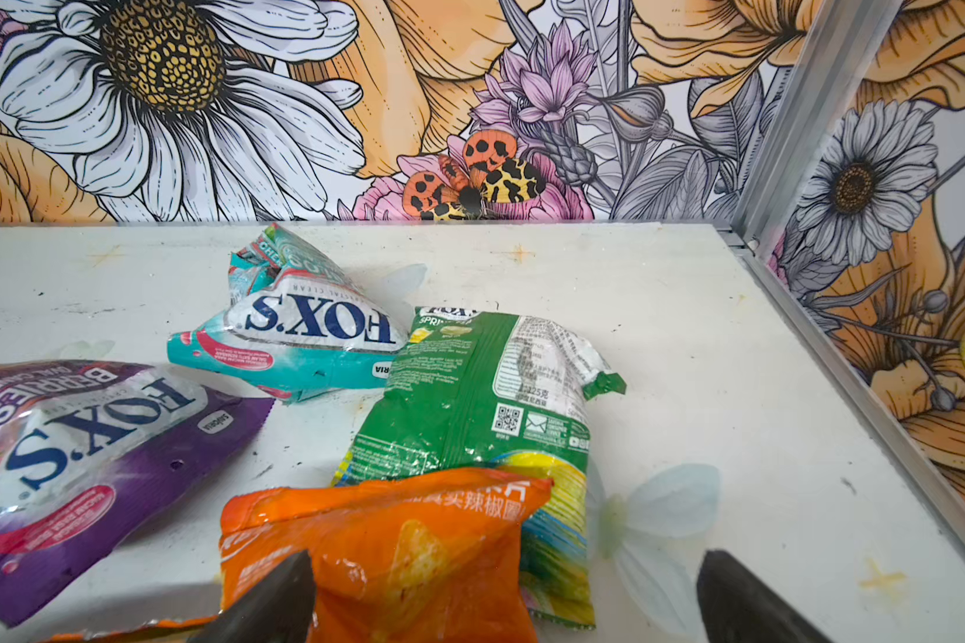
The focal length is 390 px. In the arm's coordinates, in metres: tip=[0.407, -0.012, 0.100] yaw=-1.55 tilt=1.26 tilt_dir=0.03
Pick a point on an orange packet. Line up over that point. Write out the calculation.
Orange packet: pixel (414, 546)
Going straight down, the gripper lands at: (502, 637)
Gap right in the picture: about -0.026 m
Gap up in the picture: about 0.013 m
Picture right, in the arm's axes = (cos(yaw), sin(yaw)) = (cos(-1.55), sin(-1.55)) = (0.021, -1.000)
Picture up, in the arm's axes = (-sin(yaw), cos(yaw)) = (1.000, 0.021)
Move = gap right * picture right + gap up * picture up = -0.026 * (0.021, -1.000) + 0.013 * (1.000, 0.021) = (0.012, 0.026) m
Goal = tip + move = (0.407, -0.012) + (0.012, 0.026) = (0.419, 0.014) m
Distance to move = sqrt(0.012^2 + 0.026^2) = 0.029 m
Lined up to begin with (within 0.02 m)? 0.029 >= 0.02, so no
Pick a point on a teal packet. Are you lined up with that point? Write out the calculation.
Teal packet: pixel (301, 337)
Going straight down, the gripper lands at: (502, 637)
Gap right in the picture: about -0.105 m
Gap up in the picture: about 0.119 m
Picture right, in the arm's axes = (cos(yaw), sin(yaw)) = (cos(-1.55), sin(-1.55)) = (0.021, -1.000)
Picture up, in the arm's axes = (-sin(yaw), cos(yaw)) = (1.000, 0.021)
Move = gap right * picture right + gap up * picture up = -0.105 * (0.021, -1.000) + 0.119 * (1.000, 0.021) = (0.117, 0.107) m
Goal = tip + move = (0.407, -0.012) + (0.117, 0.107) = (0.524, 0.095) m
Distance to move = sqrt(0.117^2 + 0.107^2) = 0.159 m
Lined up (within 0.02 m)? 0.159 >= 0.02, so no
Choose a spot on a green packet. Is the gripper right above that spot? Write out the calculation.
Green packet: pixel (492, 376)
Going straight down, the gripper lands at: (502, 637)
Gap right in the picture: about -0.004 m
Gap up in the picture: about 0.087 m
Picture right, in the arm's axes = (cos(yaw), sin(yaw)) = (cos(-1.55), sin(-1.55)) = (0.021, -1.000)
Picture up, in the arm's axes = (-sin(yaw), cos(yaw)) = (1.000, 0.021)
Move = gap right * picture right + gap up * picture up = -0.004 * (0.021, -1.000) + 0.087 * (1.000, 0.021) = (0.087, 0.006) m
Goal = tip + move = (0.407, -0.012) + (0.087, 0.006) = (0.494, -0.006) m
Distance to move = sqrt(0.087^2 + 0.006^2) = 0.087 m
Lined up (within 0.02 m)? 0.087 >= 0.02, so no
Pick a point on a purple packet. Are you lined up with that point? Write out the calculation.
Purple packet: pixel (94, 440)
Going straight down, the gripper lands at: (502, 637)
Gap right in the picture: about -0.170 m
Gap up in the picture: about 0.062 m
Picture right, in the arm's axes = (cos(yaw), sin(yaw)) = (cos(-1.55), sin(-1.55)) = (0.021, -1.000)
Picture up, in the arm's axes = (-sin(yaw), cos(yaw)) = (1.000, 0.021)
Move = gap right * picture right + gap up * picture up = -0.170 * (0.021, -1.000) + 0.062 * (1.000, 0.021) = (0.058, 0.171) m
Goal = tip + move = (0.407, -0.012) + (0.058, 0.171) = (0.465, 0.159) m
Distance to move = sqrt(0.058^2 + 0.171^2) = 0.181 m
Lined up (within 0.02 m)? 0.181 >= 0.02, so no
